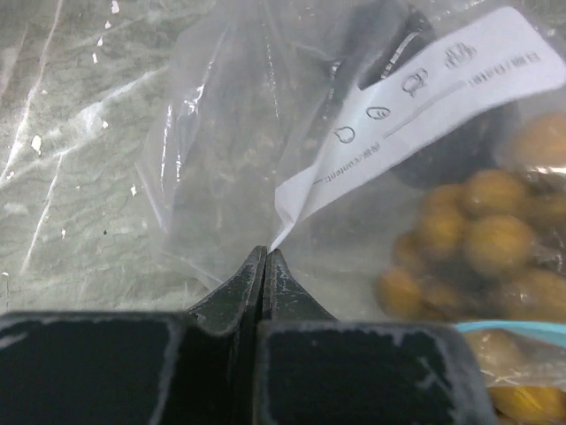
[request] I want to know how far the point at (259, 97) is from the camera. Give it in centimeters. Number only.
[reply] 21.1
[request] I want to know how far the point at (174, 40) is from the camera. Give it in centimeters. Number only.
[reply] 19.0
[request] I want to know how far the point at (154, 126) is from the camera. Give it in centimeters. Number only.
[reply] 18.4
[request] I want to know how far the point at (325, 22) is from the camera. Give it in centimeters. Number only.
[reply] 22.8
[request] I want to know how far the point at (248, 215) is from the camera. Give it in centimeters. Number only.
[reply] 19.9
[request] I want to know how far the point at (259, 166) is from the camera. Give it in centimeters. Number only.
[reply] 20.6
